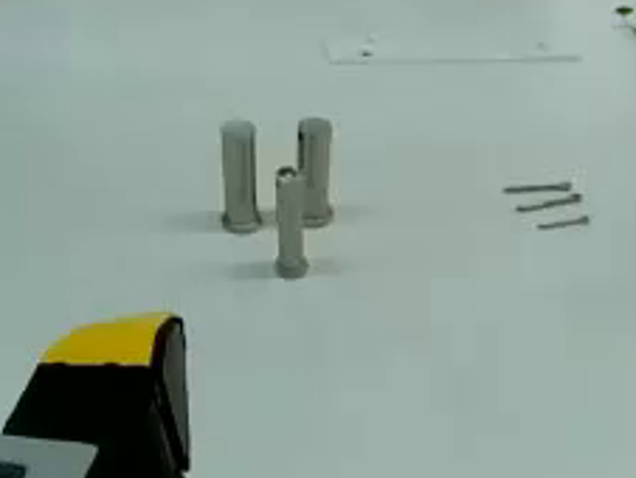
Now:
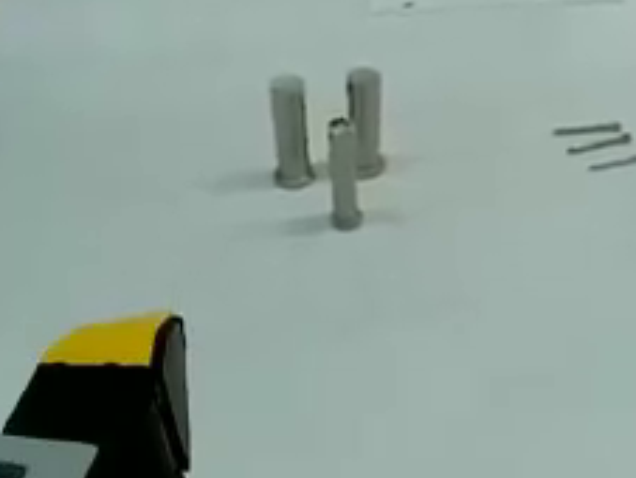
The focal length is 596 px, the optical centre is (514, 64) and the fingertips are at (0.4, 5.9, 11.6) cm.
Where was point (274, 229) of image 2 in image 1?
[220, 272]
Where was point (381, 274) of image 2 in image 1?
[330, 319]
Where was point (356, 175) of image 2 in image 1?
[303, 224]
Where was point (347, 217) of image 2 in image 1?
[292, 266]
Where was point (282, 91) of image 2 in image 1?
[233, 135]
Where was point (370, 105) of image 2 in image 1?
[320, 155]
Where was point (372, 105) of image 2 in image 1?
[323, 155]
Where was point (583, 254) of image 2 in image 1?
[531, 312]
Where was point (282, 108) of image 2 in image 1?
[233, 152]
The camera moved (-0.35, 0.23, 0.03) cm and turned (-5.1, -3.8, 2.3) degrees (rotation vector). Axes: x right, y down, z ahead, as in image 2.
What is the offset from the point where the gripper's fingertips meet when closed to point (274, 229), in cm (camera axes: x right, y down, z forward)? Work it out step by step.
Same point in image 1: (220, 272)
Lens distortion: too large to triangulate
Depth ~ 29.4 cm
Right of the camera ~ -12.9 cm
Down from the camera ~ 8.9 cm
From the fingertips = (right, down, depth) - fingertips = (-12.9, 8.9, 29.4) - (0.4, 5.9, 11.6) = (-13.3, 3.0, 17.8) cm
Between the fingers? no
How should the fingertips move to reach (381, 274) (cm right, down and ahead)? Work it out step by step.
Same point in image 1: (330, 319)
Lens distortion: too large to triangulate
Depth ~ 28.1 cm
Right of the camera ~ -6.7 cm
Down from the camera ~ 10.6 cm
From the fingertips = (right, down, depth) - fingertips = (-6.7, 10.6, 28.1) - (0.4, 5.9, 11.6) = (-7.1, 4.7, 16.5) cm
Between the fingers? no
